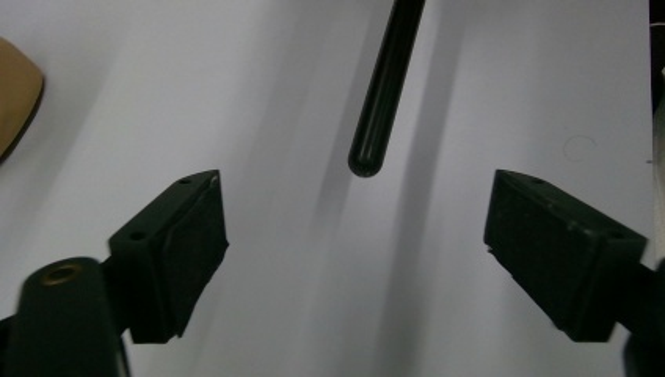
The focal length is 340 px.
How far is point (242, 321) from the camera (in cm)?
14.5
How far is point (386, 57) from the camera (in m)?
0.120
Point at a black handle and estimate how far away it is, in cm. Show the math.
Position in the image: (381, 101)
Endpoints: (371, 82), (400, 90)
Size in the image = √((400 - 371)² + (90 - 82)²) = 30 px
Physical size ≈ 1.0 cm
Depth = focal length · physical size / size in the image = 340 · 1.0 / 30 = 11.3 cm
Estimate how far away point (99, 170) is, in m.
0.174
